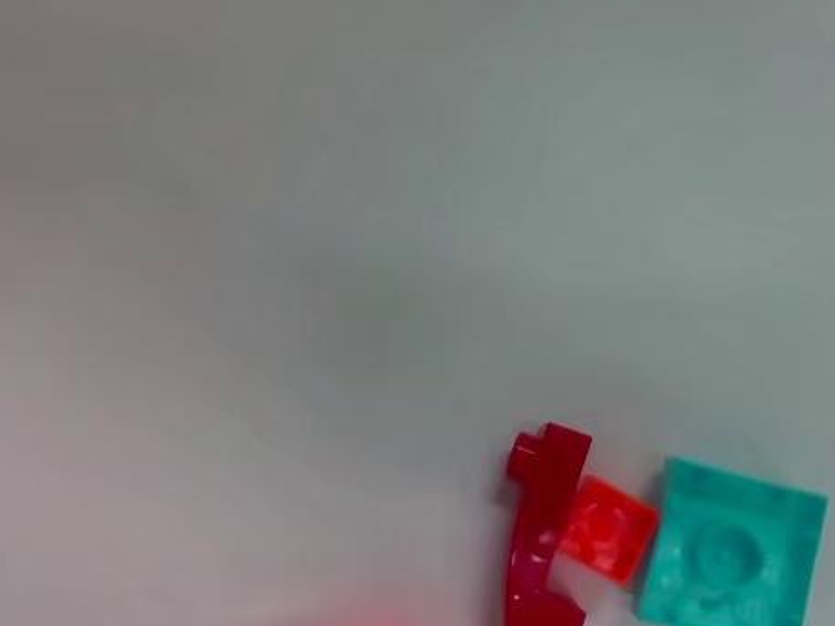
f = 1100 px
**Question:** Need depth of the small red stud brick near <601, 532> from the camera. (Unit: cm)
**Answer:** 21.3 cm.

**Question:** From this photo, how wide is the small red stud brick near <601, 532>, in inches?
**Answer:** It's about 0.6 in across.

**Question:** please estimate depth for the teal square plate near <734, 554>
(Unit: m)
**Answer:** Maybe 0.217 m.

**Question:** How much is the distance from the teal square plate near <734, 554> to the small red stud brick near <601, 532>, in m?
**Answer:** They're about 0.027 m apart.

